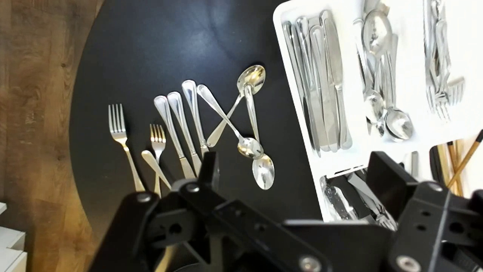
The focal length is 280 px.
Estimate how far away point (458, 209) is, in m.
0.11
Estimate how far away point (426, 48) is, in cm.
41.8
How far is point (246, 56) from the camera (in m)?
0.43
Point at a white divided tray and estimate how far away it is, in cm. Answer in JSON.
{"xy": [435, 132], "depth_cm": 46.7}
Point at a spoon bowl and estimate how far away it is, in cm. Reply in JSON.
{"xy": [262, 164], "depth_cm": 51.2}
